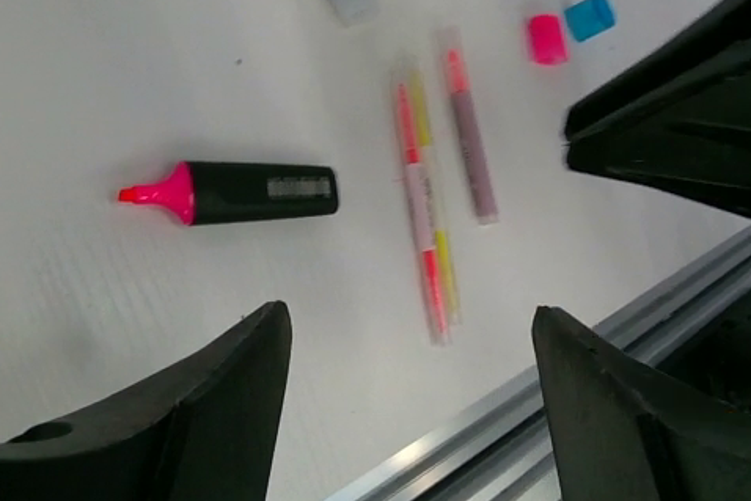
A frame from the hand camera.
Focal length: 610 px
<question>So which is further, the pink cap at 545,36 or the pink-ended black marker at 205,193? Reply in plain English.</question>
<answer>Probably the pink cap.</answer>
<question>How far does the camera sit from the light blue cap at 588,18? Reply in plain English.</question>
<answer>I'd say 43 centimetres.</answer>
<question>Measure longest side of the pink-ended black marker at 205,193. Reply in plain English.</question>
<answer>10 centimetres, roughly.</answer>
